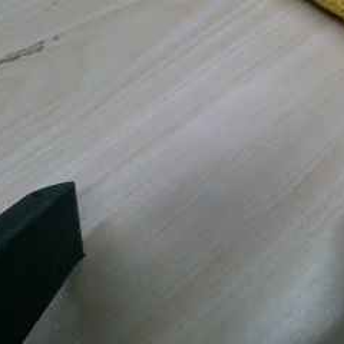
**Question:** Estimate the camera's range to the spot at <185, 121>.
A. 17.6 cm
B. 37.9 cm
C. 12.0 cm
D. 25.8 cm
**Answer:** C

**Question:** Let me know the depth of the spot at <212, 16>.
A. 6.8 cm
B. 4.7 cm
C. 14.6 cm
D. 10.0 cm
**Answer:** C

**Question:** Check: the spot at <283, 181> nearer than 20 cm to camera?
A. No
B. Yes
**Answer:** B

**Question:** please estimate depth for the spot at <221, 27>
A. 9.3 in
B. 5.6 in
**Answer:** B

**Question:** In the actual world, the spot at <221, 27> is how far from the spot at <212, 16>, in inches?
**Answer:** 0.4 in.

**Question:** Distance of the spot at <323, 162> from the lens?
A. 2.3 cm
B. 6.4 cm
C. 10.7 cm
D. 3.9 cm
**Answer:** C

